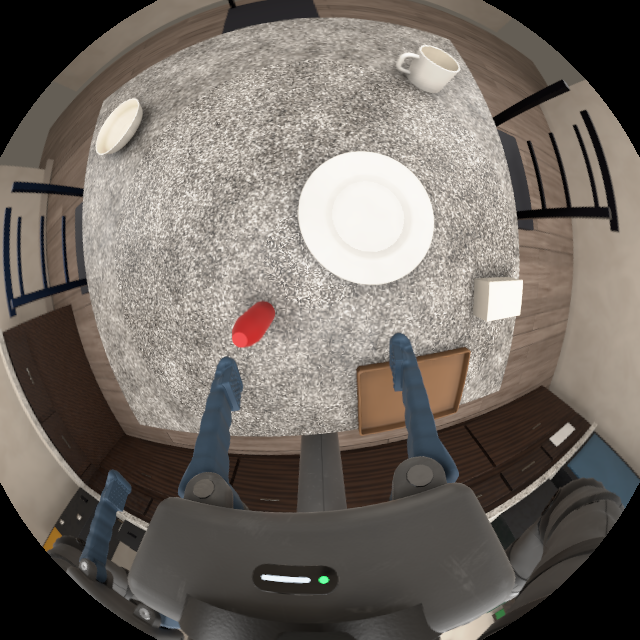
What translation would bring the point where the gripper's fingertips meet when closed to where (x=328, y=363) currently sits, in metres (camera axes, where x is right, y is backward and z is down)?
(0.022, -0.235, 0.048)

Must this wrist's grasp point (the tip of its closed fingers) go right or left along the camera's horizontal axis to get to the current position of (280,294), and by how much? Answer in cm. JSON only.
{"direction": "left", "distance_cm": 6.2}

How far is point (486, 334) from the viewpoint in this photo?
0.402 m

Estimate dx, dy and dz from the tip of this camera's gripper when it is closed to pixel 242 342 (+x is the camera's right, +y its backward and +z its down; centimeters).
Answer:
(-8.9, -8.0, -0.7)

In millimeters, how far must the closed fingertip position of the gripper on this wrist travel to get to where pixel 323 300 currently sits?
211

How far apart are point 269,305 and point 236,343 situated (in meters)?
0.122

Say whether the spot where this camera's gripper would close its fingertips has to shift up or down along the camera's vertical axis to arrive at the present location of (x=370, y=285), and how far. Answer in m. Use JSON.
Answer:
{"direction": "up", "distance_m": 0.095}

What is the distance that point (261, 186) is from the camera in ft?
1.024

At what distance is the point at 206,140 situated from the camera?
0.899 ft

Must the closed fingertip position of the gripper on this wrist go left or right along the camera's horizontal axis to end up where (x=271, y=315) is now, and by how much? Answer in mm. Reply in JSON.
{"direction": "left", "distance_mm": 73}

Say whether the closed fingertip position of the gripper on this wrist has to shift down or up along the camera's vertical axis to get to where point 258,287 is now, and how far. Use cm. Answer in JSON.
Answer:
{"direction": "up", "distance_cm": 9.2}

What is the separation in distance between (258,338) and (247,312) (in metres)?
0.043

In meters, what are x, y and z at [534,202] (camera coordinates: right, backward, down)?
(1.706, -0.915, -0.935)

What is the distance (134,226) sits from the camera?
12.34 inches

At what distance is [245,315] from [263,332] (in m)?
0.034

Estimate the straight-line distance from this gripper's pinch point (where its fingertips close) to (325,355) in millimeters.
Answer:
232

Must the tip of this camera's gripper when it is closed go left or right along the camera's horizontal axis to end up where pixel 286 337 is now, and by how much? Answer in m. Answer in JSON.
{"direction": "left", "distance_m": 0.055}

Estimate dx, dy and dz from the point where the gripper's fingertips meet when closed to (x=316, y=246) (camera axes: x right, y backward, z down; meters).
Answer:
(0.000, -0.157, -0.152)

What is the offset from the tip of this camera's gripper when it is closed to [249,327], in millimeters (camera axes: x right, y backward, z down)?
(-83, -89, -26)

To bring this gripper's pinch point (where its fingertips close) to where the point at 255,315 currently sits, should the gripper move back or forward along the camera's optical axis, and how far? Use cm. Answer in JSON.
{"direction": "forward", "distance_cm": 11.5}
